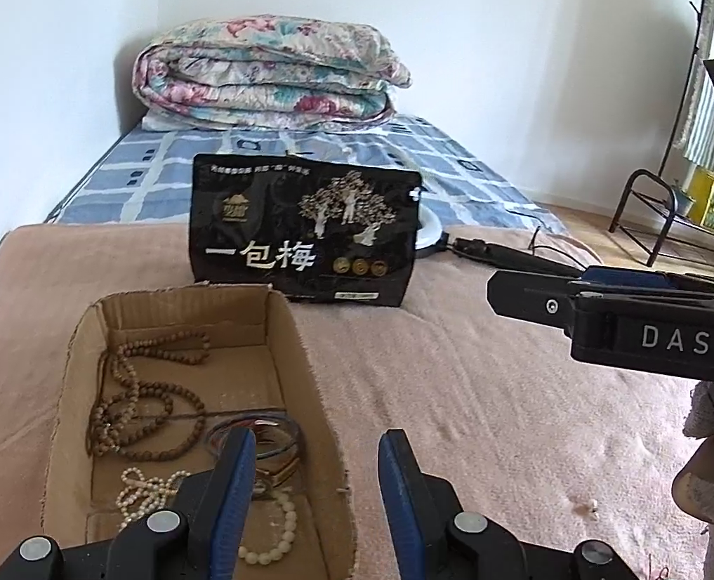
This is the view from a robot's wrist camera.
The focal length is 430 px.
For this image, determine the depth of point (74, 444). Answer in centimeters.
22.9cm from the camera.
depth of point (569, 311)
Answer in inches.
About 5.5in.
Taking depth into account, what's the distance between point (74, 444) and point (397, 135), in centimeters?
approx 123.0cm
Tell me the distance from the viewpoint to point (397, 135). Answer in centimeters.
It's about 127.1cm away.
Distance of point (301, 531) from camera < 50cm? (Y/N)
Y
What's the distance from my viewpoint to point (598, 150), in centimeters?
190.0cm or so.
